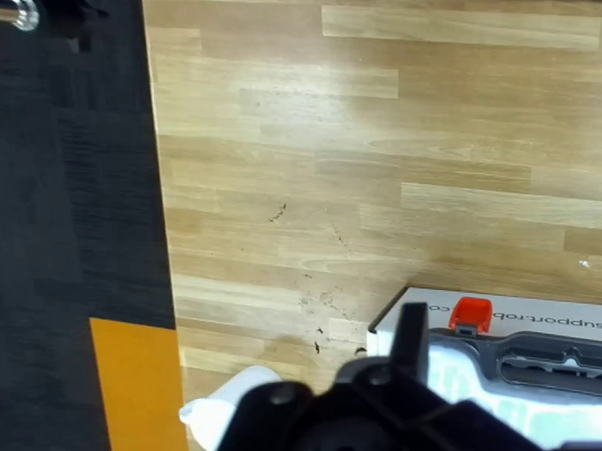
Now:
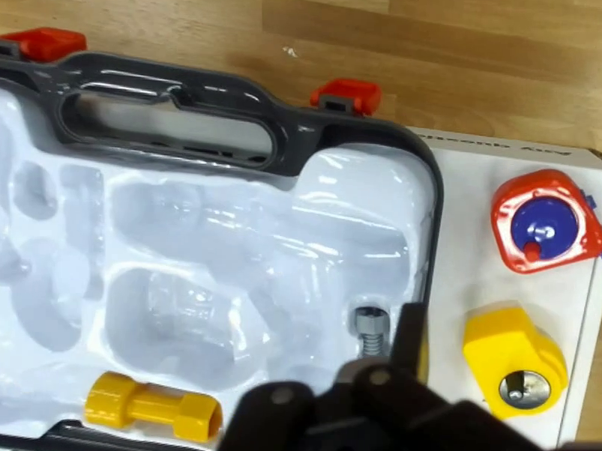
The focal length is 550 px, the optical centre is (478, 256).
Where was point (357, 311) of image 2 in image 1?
out of view
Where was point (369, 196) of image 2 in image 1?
out of view
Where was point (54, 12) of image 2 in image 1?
[415, 243]
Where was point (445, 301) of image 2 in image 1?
out of view
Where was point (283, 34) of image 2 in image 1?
[579, 252]
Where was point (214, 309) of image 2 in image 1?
out of view
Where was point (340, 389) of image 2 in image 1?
on the gripper
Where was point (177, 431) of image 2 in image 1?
out of view
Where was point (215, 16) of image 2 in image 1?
[530, 242]
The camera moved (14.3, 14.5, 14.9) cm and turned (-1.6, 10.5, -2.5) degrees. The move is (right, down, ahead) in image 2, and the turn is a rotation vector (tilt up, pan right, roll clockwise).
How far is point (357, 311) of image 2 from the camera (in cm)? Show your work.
In image 1: out of view, so can't triangulate
Depth: about 29.5 cm
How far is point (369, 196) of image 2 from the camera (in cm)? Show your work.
In image 1: out of view, so can't triangulate
Depth: about 26.7 cm
